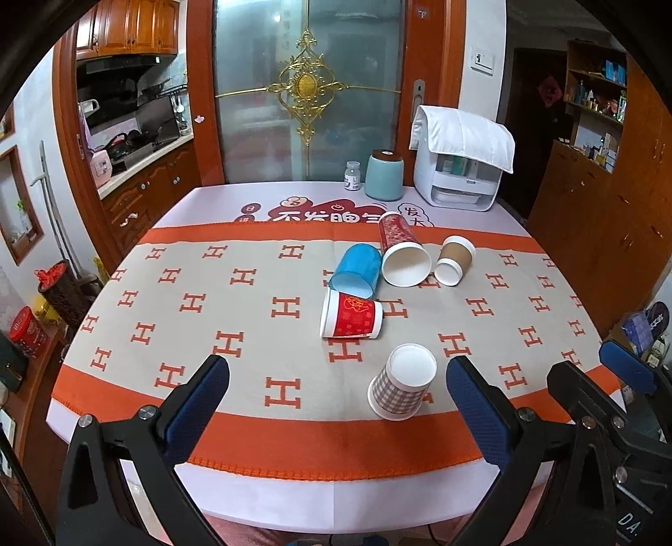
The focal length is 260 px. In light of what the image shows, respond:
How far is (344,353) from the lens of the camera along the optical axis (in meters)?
0.36

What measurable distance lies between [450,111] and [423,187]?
254mm

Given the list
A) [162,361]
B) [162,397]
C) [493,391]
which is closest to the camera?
[493,391]

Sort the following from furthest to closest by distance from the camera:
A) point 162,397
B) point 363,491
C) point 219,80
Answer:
point 219,80
point 162,397
point 363,491

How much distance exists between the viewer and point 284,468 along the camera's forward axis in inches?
9.27

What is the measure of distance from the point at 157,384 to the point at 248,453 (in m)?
0.17

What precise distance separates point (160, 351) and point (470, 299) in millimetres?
547

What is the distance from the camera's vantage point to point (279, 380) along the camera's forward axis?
321 mm

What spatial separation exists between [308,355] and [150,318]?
0.978 ft

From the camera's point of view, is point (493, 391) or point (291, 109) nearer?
point (493, 391)

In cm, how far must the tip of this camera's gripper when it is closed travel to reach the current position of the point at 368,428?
20.6

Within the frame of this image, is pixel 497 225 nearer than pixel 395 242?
No

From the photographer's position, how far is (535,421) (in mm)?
57

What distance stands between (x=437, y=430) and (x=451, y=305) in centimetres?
22.9

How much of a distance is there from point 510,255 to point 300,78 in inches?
31.22

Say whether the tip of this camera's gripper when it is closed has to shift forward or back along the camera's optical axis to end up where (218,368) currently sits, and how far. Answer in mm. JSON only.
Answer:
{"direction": "back", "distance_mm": 30}

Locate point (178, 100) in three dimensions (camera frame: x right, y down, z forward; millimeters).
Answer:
(-1459, -1736, 1620)

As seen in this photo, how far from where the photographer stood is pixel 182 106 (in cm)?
168.7

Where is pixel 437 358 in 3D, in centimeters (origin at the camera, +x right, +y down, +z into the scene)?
(15.3, 10.8, 35.0)

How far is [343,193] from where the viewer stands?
74.8 cm

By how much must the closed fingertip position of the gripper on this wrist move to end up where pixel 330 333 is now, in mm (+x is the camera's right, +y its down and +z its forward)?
(-5, 29, 209)

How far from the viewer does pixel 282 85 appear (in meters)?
0.62

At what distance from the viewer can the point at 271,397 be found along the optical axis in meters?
0.30

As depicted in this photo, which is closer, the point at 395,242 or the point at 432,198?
the point at 395,242

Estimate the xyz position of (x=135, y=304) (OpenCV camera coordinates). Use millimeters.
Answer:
(-394, 38, 399)

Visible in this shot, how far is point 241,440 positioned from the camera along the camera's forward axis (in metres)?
0.26

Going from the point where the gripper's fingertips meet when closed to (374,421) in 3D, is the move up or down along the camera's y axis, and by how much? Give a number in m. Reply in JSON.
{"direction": "down", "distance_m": 0.133}
